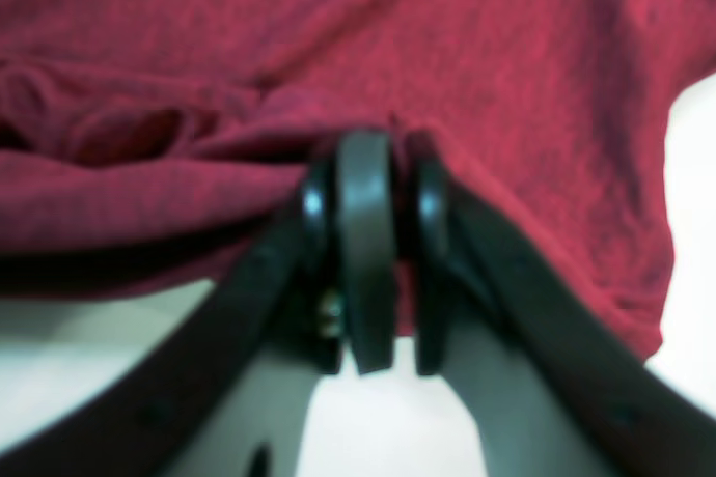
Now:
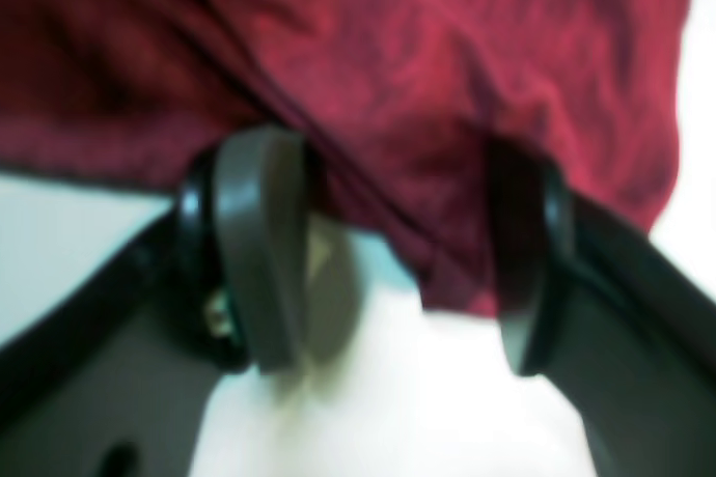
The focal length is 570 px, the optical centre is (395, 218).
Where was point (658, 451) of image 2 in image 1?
on the gripper
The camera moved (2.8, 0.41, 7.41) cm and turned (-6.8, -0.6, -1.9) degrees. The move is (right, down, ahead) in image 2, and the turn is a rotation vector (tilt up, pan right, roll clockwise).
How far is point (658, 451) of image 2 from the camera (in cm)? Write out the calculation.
Same point in image 1: it moves with the camera, so can't triangulate
Estimated depth ≈ 6.7 cm
